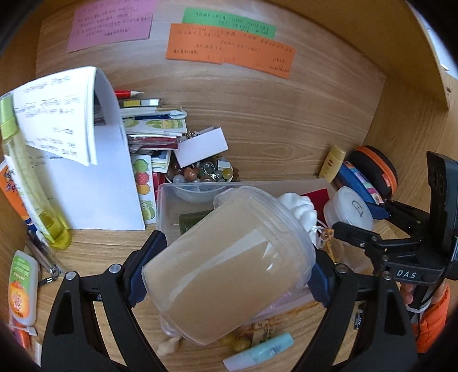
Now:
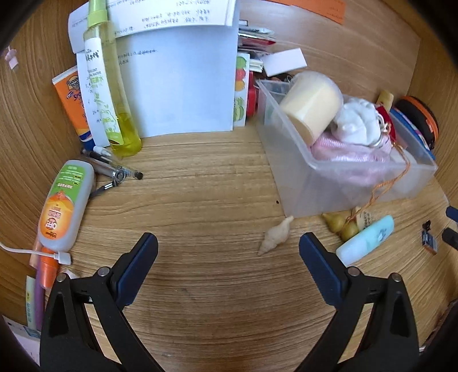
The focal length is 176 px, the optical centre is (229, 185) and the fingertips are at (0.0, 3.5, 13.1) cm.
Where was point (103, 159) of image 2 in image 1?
[43, 249]
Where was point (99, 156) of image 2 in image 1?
[40, 244]
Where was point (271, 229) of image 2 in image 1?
[160, 344]
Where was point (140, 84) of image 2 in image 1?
[57, 186]
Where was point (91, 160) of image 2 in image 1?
[34, 249]
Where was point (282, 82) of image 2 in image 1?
[186, 183]
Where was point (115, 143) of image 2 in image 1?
[48, 239]
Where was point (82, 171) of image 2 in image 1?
[28, 265]
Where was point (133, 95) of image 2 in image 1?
[55, 194]
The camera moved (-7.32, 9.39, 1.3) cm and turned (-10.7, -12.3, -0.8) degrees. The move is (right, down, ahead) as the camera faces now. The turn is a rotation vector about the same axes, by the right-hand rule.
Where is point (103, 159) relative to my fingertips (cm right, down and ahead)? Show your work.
Same point in image 1: (43, 249)
Lens distortion: too large to triangulate
Estimated depth ≈ 18.7 cm
Right of the camera ≈ -16.6 cm
Down from the camera ≈ -3.4 cm
From the fingertips = (right, down, depth) - fingertips = (-16.6, -3.4, 18.7) - (0.0, 3.5, 13.1) = (-16.6, -6.9, 5.6) cm
Between the fingers? no
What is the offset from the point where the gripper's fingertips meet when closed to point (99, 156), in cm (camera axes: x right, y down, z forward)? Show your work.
Same point in image 1: (40, 244)
Lens distortion: too large to triangulate
Estimated depth ≈ 19.0 cm
Right of the camera ≈ -17.6 cm
Down from the camera ≈ -3.9 cm
From the fingertips = (right, down, depth) - fingertips = (-17.6, -3.9, 19.0) - (0.0, 3.5, 13.1) = (-17.6, -7.4, 5.9) cm
Between the fingers? no
